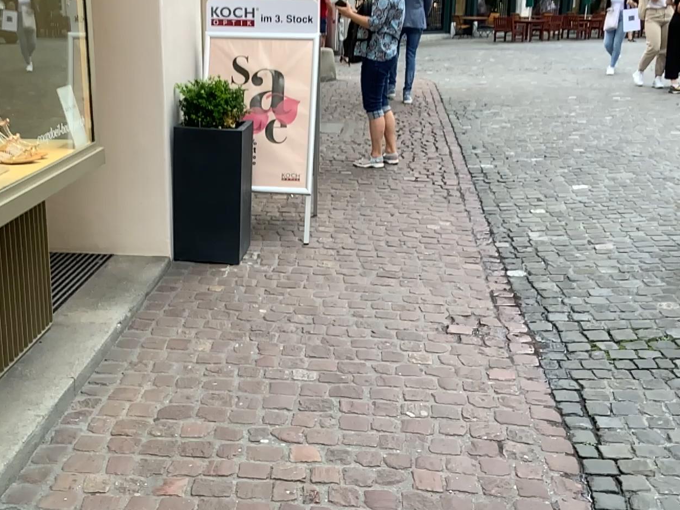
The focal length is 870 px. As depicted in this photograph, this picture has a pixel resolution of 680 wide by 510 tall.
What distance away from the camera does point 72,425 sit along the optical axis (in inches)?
110

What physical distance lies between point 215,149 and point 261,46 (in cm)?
87

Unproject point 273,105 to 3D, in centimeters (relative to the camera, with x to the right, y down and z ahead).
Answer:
(-37, -85, 488)

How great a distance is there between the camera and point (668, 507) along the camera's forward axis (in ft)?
8.35

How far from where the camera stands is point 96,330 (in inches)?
134

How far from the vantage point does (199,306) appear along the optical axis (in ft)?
12.8

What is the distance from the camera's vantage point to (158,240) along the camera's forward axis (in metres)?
4.38

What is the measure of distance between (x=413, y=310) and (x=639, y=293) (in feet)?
3.55

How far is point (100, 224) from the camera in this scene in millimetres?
4384

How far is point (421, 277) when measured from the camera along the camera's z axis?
4399mm

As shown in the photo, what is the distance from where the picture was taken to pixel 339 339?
3607mm

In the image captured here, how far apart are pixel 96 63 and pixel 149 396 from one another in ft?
6.30

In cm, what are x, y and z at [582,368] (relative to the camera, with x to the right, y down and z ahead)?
(92, 43, 343)

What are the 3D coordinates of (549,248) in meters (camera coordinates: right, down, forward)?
(1.13, -0.04, 4.88)

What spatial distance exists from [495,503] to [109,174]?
2.64m

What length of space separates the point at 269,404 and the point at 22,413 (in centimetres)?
83

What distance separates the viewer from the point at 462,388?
321 centimetres
